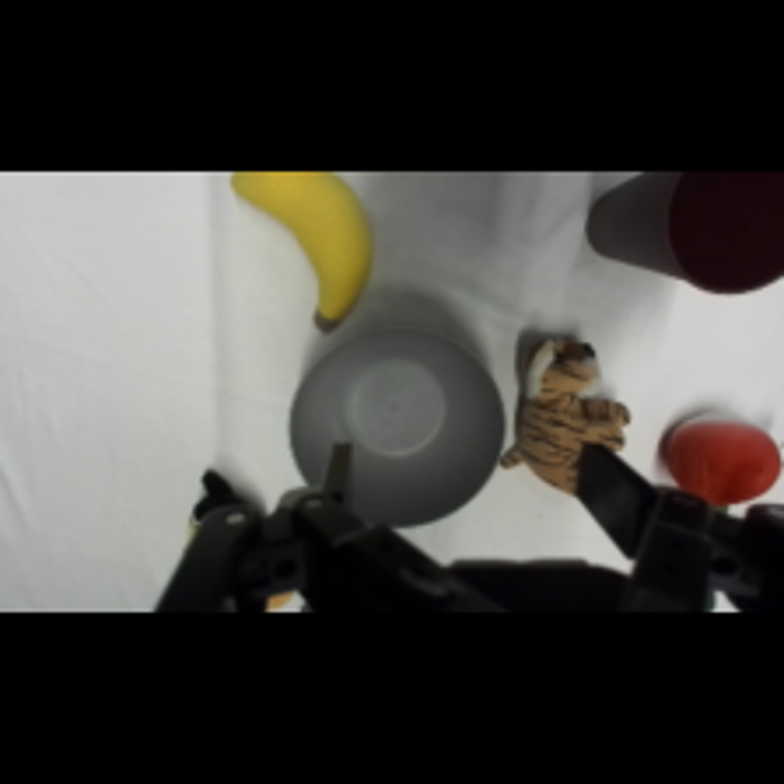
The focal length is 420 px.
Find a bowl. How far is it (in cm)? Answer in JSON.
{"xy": [397, 425], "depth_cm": 40.2}
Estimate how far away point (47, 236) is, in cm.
35.4
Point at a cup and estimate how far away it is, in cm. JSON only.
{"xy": [691, 225], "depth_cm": 31.8}
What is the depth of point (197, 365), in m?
0.388
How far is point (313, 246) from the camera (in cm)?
32.6
